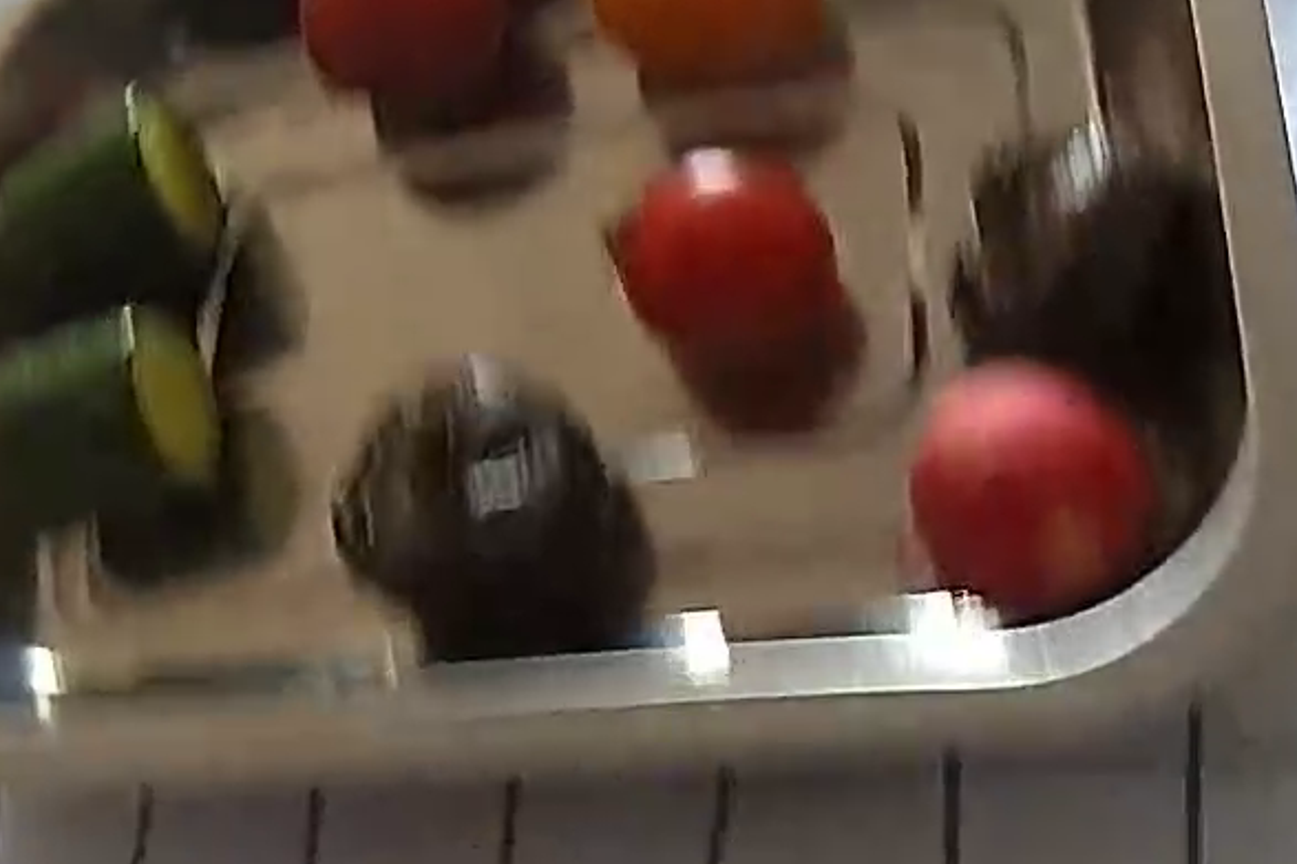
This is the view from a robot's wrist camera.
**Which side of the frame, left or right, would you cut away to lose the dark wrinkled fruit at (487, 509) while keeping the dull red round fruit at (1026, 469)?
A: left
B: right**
A

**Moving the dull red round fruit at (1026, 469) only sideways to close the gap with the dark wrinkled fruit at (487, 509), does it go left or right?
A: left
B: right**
A

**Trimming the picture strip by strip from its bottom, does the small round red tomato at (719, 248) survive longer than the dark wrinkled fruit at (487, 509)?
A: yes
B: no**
A

